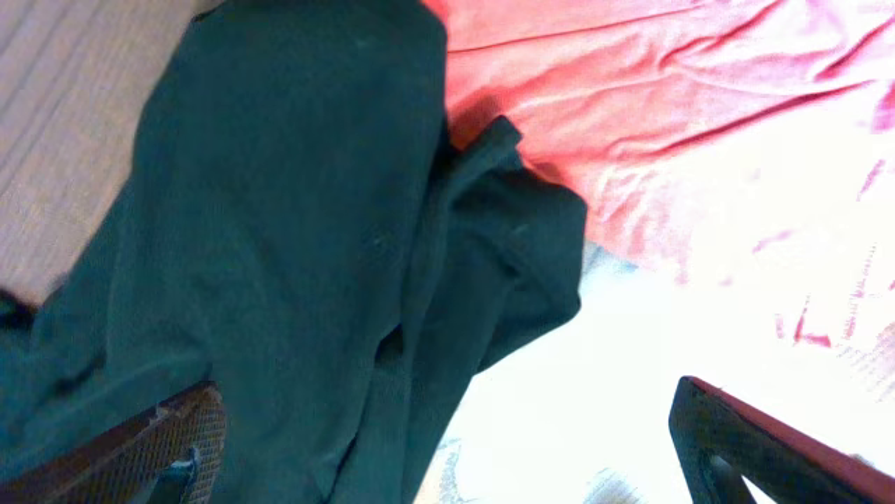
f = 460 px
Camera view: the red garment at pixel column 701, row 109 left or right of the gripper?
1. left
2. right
2
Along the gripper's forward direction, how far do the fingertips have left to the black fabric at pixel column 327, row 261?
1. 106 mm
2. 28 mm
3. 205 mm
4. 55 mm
3
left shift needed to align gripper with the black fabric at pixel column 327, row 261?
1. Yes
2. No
1
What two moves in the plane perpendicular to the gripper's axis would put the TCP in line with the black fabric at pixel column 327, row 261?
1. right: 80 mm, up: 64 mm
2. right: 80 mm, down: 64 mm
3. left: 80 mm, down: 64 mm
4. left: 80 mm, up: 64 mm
3
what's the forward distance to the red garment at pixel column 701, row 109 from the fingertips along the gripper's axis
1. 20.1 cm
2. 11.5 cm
1
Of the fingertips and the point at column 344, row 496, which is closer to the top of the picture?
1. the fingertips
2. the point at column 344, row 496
1
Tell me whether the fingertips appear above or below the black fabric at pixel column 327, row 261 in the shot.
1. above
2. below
2
